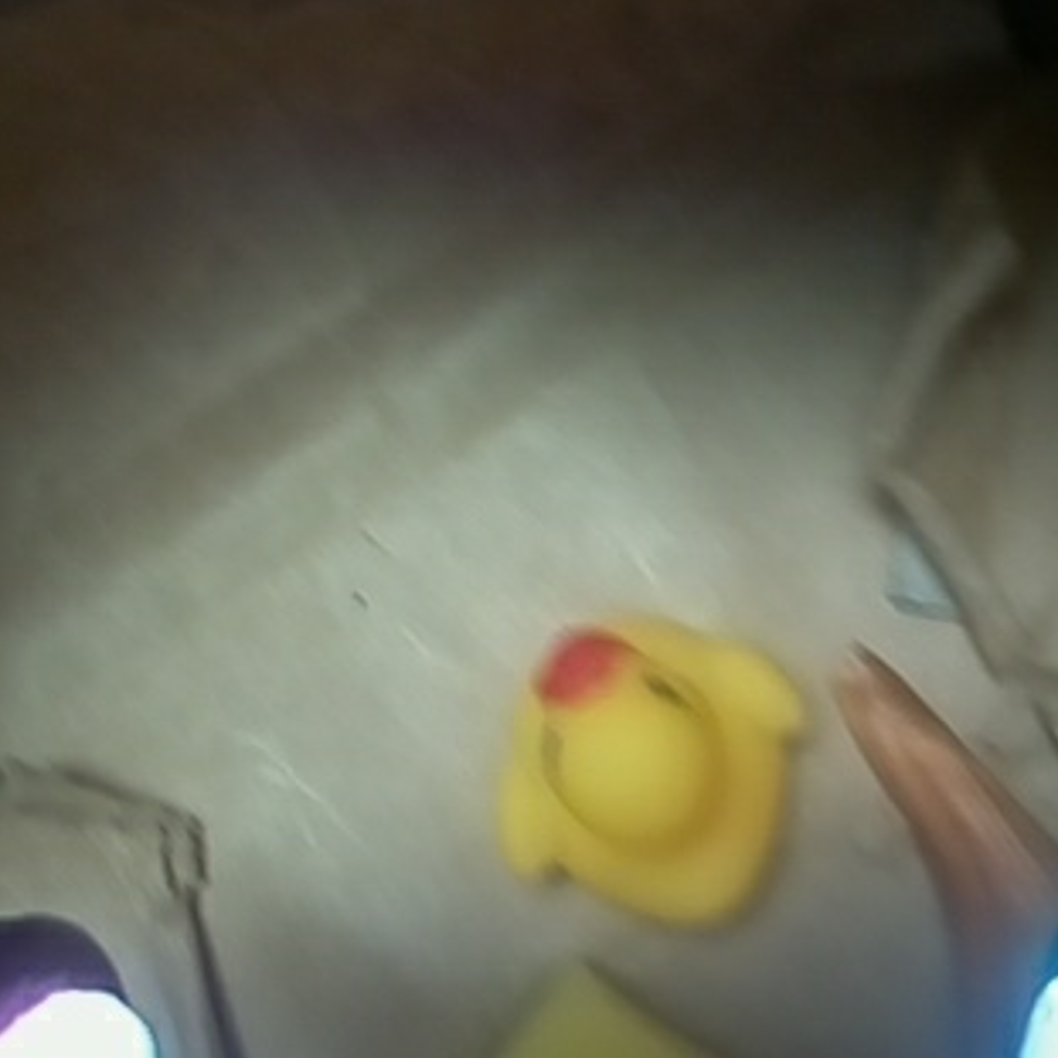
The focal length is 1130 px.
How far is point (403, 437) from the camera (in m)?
0.143
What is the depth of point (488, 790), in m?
0.136
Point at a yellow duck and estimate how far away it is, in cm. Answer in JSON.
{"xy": [651, 729], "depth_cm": 11.2}
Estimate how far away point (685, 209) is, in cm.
14.2
